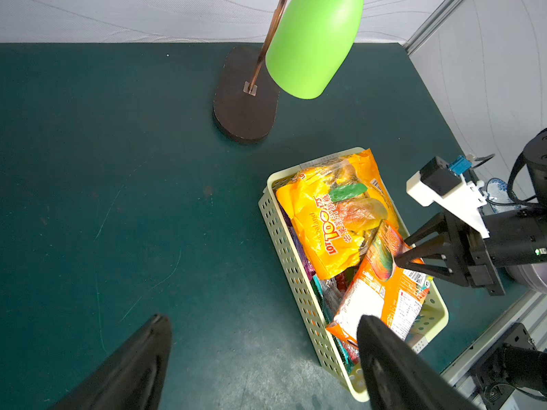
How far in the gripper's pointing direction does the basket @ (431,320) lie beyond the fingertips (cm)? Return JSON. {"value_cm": 17.4}
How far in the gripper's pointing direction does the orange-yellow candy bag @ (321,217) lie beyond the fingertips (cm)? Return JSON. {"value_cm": 20.3}
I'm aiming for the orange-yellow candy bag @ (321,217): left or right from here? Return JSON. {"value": "right"}
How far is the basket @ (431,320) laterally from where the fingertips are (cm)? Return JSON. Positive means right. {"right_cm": 25.8}
